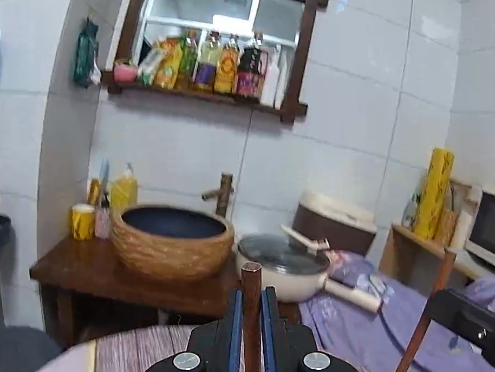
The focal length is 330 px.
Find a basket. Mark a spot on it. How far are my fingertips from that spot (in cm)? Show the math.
Where the fingertips would meet: pixel (252, 298), depth ≈ 13.1 cm
Basket: pixel (158, 256), depth ≈ 85.5 cm
Ahead = object depth - fingertip depth = 85.5 - 13.1 = 72.4 cm
Right of the fingertips ≈ -25.0 cm
Down from the fingertips ≈ 8.6 cm
Straight-line distance = √(ahead² + right² + down²) = √(72.4² + (-25.0)² + 8.6²) = 77.1 cm
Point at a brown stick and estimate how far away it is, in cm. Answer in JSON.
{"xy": [402, 366], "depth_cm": 19.9}
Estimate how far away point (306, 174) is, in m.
1.296
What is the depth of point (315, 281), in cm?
90.8
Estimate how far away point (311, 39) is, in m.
1.165
